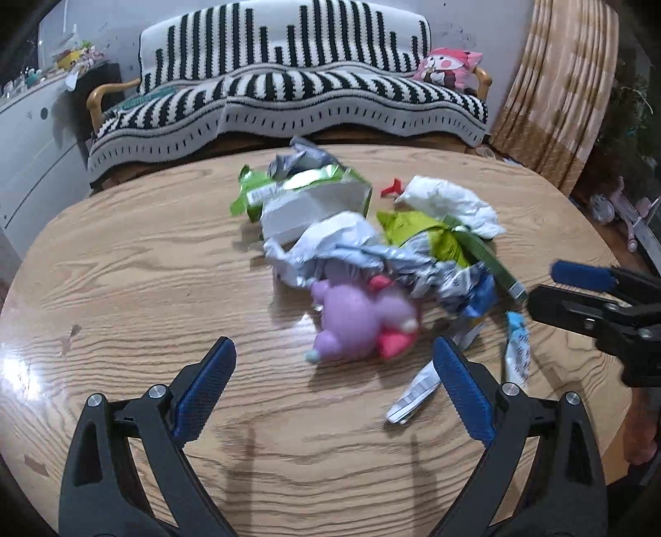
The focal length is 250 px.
real distance the surface at (336, 244) to the surface at (502, 151) - 228.0cm
d(the surface at (273, 400), the surface at (289, 171)) - 19.6cm
estimated 3D distance, the surface at (287, 369) to the surface at (267, 204) - 13.5cm
distance camera to the surface at (287, 369) - 15.9cm
depth at the surface at (515, 132) - 145.1cm
farther target (the surface at (336, 244), the surface at (502, 151)) - The surface at (502, 151)
